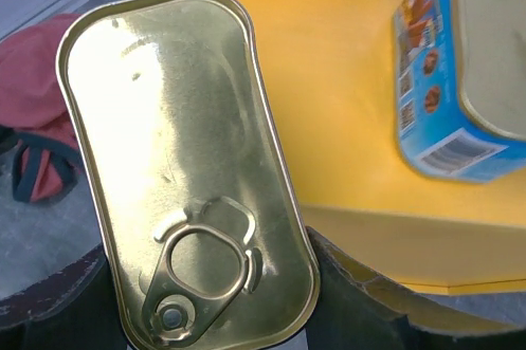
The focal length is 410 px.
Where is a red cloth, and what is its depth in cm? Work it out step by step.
Location: (18, 100)
Endpoints: (23, 28), (25, 199)
Apparent size = sqrt((25 - 23)^2 + (199 - 28)^2) = 171 px
True size: about 21.1 cm
Distance = focal length * true size / apparent size = 410 * 21.1 / 171 = 50.6 cm
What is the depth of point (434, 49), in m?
0.160
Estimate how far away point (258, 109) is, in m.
0.118
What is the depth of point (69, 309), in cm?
7.5
